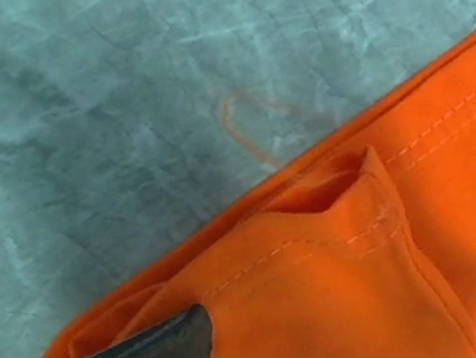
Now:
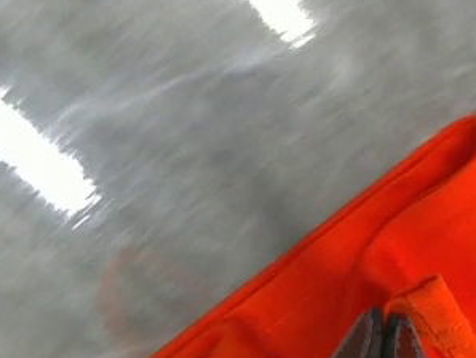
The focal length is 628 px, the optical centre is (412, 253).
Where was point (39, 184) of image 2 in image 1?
out of view
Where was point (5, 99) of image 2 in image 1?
out of view
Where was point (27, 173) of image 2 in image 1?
out of view
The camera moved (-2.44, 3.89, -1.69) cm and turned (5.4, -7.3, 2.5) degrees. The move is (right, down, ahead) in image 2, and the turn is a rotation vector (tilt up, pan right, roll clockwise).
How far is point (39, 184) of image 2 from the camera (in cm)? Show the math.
In image 1: out of view, so can't triangulate
Estimated depth ≈ 15.2 cm
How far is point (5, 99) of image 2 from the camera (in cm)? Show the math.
In image 1: out of view, so can't triangulate
Estimated depth ≈ 14.4 cm
